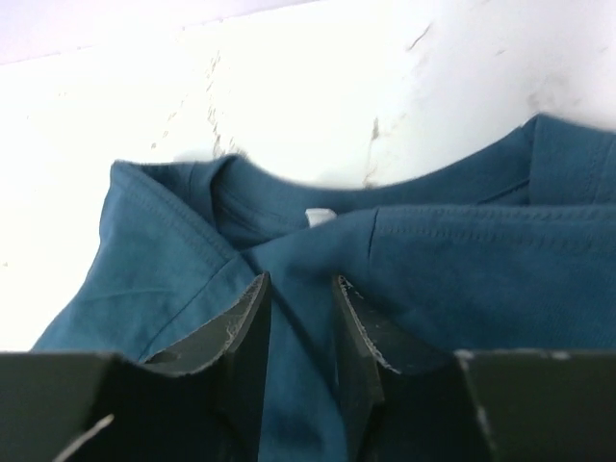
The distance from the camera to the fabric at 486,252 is 11.8 cm.
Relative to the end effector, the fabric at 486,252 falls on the right.
